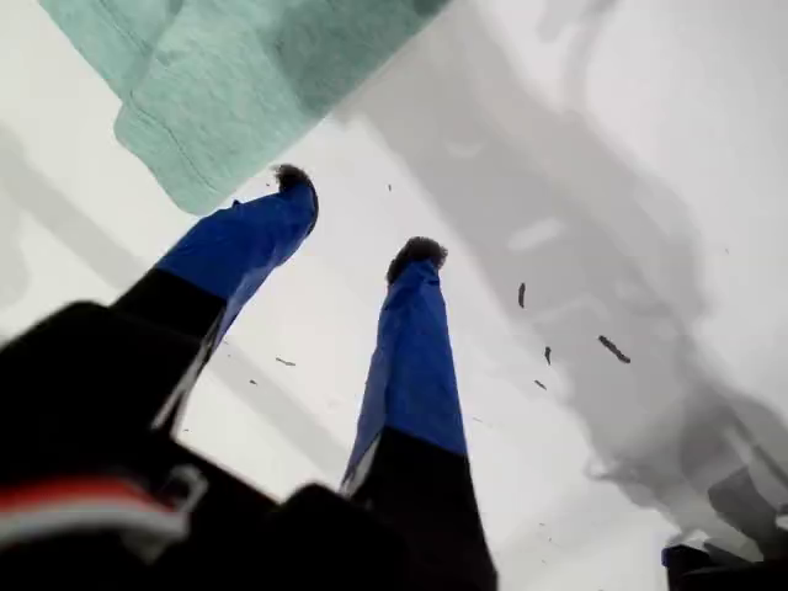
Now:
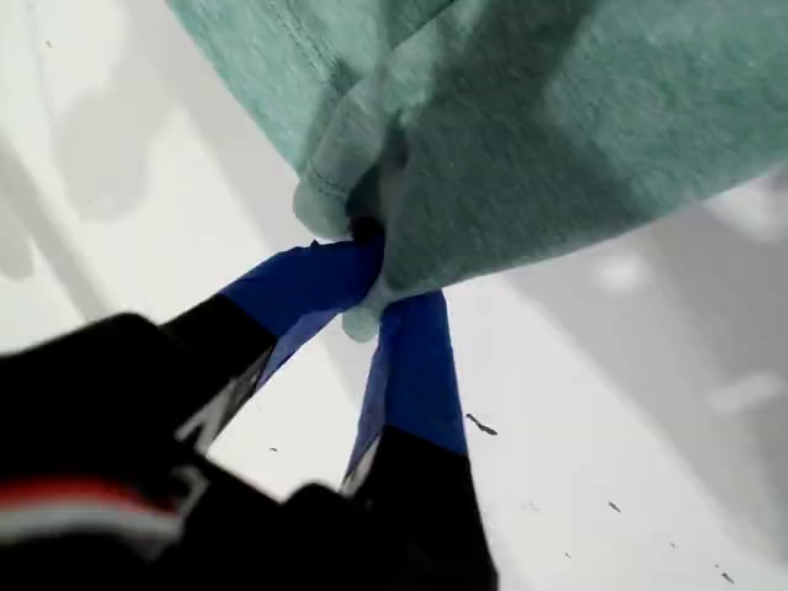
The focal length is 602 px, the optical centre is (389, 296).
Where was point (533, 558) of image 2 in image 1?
[345, 438]
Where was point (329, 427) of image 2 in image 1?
[198, 400]
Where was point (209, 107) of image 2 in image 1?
[39, 208]
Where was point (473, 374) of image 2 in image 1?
[249, 323]
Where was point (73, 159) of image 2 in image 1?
out of view
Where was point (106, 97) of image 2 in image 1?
out of view
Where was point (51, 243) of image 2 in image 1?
out of view
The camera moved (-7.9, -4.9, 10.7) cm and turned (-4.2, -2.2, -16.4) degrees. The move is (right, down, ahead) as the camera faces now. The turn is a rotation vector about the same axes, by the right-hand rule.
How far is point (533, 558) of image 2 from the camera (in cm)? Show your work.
In image 1: (345, 438)
Lens distortion: small
Corrected for the turn = (345, 438) rotated by (4.2, 2.2, 16.4) degrees = (337, 378)
Parallax in x = 337 − 533 = -196 px
Pixels from centre = 337 − 389 = -52 px
Depth = (focal length × move right − pixels from centre × move ahead) ÷ parallax = (602 × (-7.9) − (-52) × 10.7) ÷ (-196) = (-4755.8 − (-556.4)) ÷ (-196) = -4199.4 ÷ (-196) = 21.4 cm
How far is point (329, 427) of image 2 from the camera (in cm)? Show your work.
In image 1: (198, 400)
Lens distortion: small
Corrected for the turn = (198, 400) rotated by (4.2, 2.2, 16.4) degrees = (209, 301)
Parallax in y = 301 − 427 = -126 px
Pixels from centre = 301 − 296 = 5 px
Depth = (focal length × move down − pixels from centre × move ahead) ÷ parallax = (602 × (-4.9) − 5 × 10.7) ÷ (-126) = (-2949.8 − 53.5) ÷ (-126) = -3003.3 ÷ (-126) = 23.8 cm
